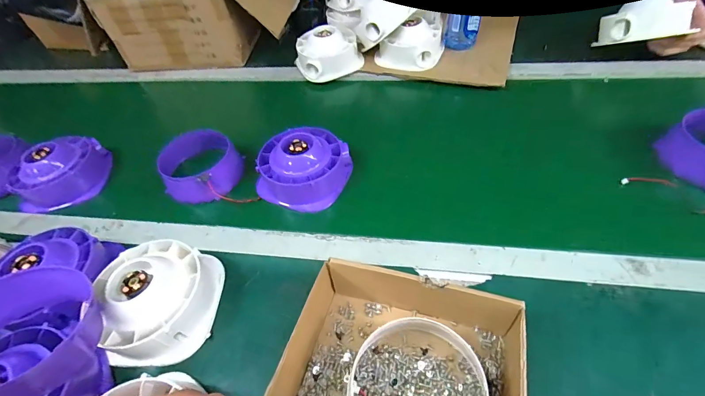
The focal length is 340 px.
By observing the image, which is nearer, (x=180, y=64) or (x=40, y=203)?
(x=40, y=203)

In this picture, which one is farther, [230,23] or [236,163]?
[230,23]

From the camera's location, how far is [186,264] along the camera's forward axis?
1.287 ft

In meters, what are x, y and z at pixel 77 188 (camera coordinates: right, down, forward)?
(-0.449, -0.016, 0.549)

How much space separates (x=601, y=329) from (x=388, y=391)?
0.761 ft

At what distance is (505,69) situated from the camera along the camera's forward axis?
0.656 m

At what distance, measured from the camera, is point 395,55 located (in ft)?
2.296

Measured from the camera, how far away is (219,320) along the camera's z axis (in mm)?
395

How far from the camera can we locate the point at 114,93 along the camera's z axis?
83.9cm

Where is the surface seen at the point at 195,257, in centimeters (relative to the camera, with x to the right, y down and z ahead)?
(-18.7, 7.1, 40.0)

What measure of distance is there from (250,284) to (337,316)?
116 millimetres

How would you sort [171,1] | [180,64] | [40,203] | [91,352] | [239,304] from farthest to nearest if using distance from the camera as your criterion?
[180,64] > [171,1] > [40,203] > [239,304] > [91,352]

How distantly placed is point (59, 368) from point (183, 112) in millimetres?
636

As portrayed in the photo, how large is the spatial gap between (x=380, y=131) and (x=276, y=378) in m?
0.640

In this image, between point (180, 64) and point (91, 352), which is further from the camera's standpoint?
point (180, 64)

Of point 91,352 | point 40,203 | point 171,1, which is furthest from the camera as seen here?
point 171,1

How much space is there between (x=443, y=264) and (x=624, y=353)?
192mm

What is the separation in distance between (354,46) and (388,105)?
15.2 cm

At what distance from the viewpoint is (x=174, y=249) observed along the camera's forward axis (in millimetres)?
413

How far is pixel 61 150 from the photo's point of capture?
0.544 m

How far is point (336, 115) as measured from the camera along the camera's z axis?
799 millimetres

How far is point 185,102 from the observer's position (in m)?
0.801

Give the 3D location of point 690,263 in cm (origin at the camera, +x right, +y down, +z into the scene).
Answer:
(39.7, 7.7, 39.4)
